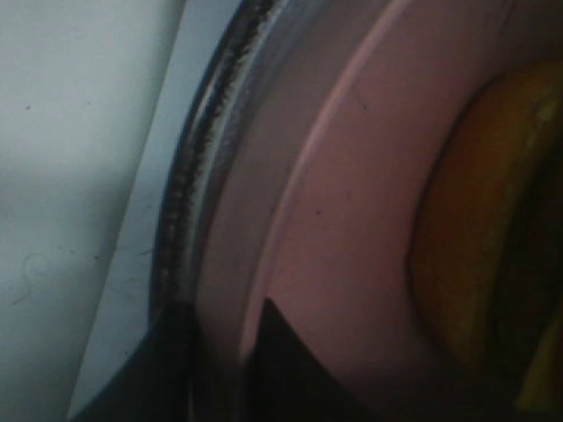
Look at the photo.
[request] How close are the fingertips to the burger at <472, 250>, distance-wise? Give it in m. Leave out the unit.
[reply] 0.065
